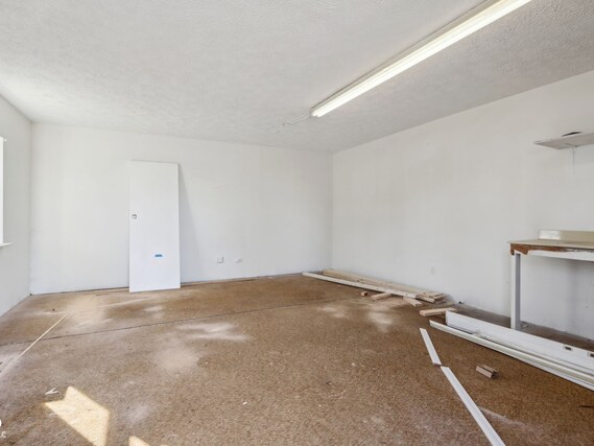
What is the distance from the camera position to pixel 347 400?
2152 mm

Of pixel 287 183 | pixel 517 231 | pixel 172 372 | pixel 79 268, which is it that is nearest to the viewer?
pixel 172 372

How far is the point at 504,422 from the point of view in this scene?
6.31 ft

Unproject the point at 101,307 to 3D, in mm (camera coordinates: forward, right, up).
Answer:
(4229, -2647, -1144)

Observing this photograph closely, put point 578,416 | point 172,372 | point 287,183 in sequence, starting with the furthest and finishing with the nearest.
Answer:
point 287,183, point 172,372, point 578,416

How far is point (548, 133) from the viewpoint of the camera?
3.56 meters

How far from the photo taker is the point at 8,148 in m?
4.02

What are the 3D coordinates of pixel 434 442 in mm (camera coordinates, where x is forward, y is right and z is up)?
(1751, 759, -1209)

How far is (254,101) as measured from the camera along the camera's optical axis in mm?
4027

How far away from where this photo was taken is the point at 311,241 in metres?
7.08

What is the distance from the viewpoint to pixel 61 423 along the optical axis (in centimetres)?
188

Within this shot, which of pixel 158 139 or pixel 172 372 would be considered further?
pixel 158 139

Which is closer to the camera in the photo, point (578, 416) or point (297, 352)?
point (578, 416)

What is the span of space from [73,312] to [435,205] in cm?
526

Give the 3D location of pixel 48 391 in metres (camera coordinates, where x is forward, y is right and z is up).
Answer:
(2.21, -1.77, -1.19)

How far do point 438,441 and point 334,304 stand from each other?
275cm

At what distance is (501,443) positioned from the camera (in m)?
1.73

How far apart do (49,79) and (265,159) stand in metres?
3.78

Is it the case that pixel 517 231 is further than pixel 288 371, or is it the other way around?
pixel 517 231

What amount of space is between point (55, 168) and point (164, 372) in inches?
167

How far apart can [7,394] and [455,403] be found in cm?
306

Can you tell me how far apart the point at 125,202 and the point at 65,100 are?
1.86 m

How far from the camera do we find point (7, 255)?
4.02 m
